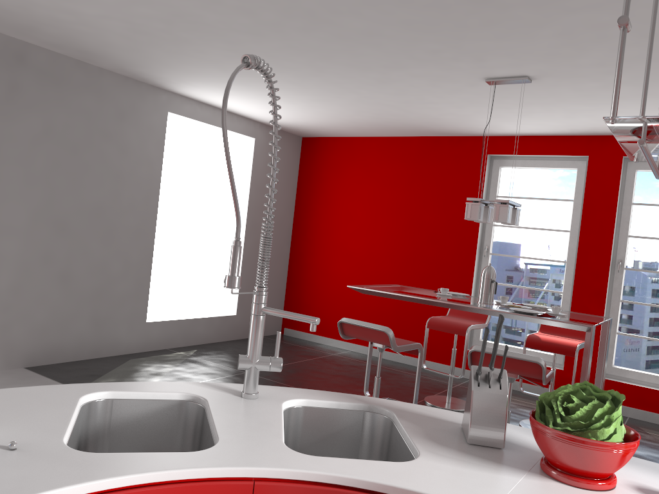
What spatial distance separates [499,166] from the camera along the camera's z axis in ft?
20.1

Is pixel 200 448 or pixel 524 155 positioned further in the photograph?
pixel 524 155

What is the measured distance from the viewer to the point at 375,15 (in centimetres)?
318

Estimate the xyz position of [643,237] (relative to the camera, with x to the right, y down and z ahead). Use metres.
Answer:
(2.94, -0.09, 5.35)

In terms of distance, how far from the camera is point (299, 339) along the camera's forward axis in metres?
7.28

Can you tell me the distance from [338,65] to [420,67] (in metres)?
0.60

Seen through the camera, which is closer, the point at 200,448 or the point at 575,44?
the point at 200,448

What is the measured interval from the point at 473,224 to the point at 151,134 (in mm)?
3429

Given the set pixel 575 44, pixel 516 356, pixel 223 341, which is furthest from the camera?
pixel 223 341

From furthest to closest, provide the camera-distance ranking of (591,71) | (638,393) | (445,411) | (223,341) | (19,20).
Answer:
1. (223,341)
2. (638,393)
3. (19,20)
4. (591,71)
5. (445,411)

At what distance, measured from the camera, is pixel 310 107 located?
567cm

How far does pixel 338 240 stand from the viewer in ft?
23.2

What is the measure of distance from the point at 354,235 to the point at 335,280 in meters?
0.61

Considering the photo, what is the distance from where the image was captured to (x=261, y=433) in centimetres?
133

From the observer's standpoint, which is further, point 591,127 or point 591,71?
point 591,127

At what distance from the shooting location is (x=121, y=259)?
5364 mm

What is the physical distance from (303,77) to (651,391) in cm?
414

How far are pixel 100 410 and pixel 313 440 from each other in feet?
1.92

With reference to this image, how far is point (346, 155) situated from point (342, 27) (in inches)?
144

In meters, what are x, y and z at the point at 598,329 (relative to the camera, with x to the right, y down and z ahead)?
(2.55, 0.78, 5.42)

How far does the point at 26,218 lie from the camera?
4588mm

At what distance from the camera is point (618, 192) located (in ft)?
17.6

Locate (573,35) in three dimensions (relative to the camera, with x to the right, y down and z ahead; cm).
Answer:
(134, -117, 314)
